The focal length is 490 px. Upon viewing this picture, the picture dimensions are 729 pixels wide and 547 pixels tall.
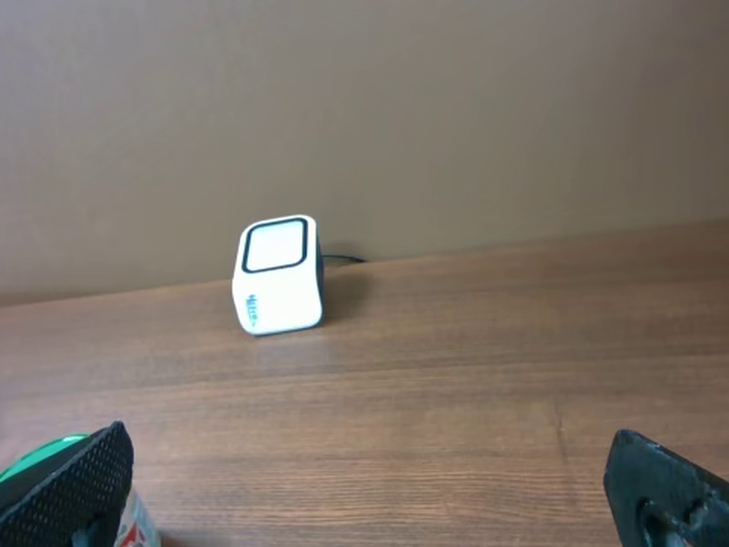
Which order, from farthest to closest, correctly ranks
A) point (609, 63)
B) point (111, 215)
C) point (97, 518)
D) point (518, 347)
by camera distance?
point (111, 215), point (609, 63), point (518, 347), point (97, 518)

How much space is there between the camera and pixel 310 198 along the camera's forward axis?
2.037 ft

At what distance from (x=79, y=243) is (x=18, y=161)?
12.7 centimetres

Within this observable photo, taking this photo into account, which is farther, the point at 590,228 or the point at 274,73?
the point at 590,228

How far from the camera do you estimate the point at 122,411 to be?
448 millimetres

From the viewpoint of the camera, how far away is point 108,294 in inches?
28.48

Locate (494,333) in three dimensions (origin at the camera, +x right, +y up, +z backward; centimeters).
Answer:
(11.9, -5.5, -45.1)

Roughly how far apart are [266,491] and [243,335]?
22.7 cm

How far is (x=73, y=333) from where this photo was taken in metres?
0.615

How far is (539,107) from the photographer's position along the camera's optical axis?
0.540 m

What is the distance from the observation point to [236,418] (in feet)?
1.340

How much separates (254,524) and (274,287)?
24.1 centimetres

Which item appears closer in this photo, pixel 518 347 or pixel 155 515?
pixel 155 515

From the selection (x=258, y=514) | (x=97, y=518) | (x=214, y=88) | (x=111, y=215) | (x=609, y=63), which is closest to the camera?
(x=97, y=518)

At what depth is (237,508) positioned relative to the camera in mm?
325

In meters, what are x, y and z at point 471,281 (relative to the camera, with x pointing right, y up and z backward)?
(0.119, -0.009, -0.547)

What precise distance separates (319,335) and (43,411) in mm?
274

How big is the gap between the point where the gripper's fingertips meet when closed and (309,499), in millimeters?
255

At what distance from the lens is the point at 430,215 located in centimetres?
61.2

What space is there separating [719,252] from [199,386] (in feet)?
1.770

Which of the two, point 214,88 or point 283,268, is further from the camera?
point 214,88

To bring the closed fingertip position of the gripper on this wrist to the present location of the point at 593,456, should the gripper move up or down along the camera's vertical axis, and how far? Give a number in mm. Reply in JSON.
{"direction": "down", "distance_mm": 81}

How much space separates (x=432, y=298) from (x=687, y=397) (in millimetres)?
251

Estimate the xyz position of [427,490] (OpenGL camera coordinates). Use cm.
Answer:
(4.0, -13.6, -30.9)

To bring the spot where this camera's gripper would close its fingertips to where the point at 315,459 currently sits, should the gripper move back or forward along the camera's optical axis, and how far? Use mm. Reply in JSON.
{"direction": "forward", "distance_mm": 256}

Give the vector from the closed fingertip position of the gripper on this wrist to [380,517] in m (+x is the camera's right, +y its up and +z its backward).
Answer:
(0.009, -0.114, -0.204)

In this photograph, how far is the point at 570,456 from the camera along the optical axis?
1.024ft
